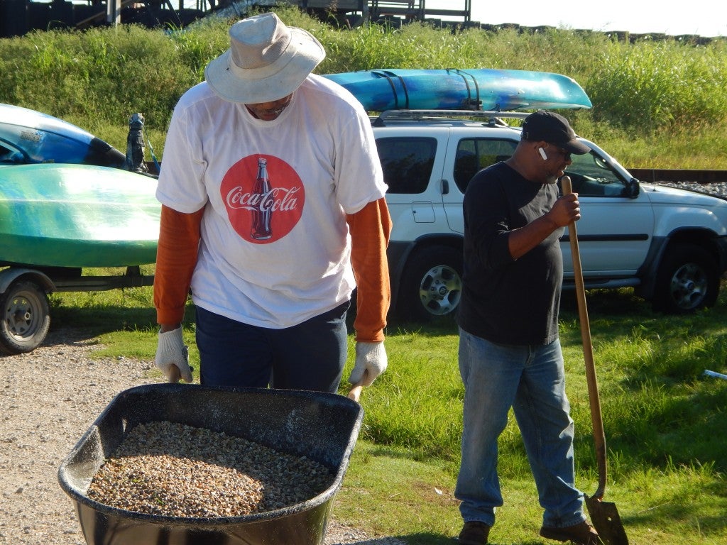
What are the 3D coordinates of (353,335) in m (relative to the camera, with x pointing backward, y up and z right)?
(-8.57, -0.61, -0.09)

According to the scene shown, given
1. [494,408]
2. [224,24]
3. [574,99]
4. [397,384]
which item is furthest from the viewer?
[224,24]

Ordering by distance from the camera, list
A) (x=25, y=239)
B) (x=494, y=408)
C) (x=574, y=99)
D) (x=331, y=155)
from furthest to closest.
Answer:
1. (x=574, y=99)
2. (x=25, y=239)
3. (x=494, y=408)
4. (x=331, y=155)

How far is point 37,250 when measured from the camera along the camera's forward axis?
7.83 metres

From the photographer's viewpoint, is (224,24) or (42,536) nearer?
(42,536)

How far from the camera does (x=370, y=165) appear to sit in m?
3.07

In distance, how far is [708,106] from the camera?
23.1 meters

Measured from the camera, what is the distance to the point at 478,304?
3953 mm

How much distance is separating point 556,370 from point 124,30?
911 inches

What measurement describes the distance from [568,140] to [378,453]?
2.46 m

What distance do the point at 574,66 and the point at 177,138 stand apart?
24.9 m

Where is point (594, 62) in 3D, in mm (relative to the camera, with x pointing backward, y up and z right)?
(-26453, 6307, 6924)

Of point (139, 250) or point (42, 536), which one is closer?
point (42, 536)

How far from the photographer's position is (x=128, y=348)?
7906mm

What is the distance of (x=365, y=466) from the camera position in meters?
5.18

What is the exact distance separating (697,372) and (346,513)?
11.7ft

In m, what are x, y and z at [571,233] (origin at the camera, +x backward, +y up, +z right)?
(-3.73, 0.17, 0.88)

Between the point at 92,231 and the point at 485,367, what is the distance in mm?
5469

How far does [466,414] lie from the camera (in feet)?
13.3

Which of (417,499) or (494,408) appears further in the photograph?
(417,499)

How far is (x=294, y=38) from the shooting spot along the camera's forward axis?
3.04 m

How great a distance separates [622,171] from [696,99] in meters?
16.0

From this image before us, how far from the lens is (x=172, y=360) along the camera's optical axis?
3262 millimetres
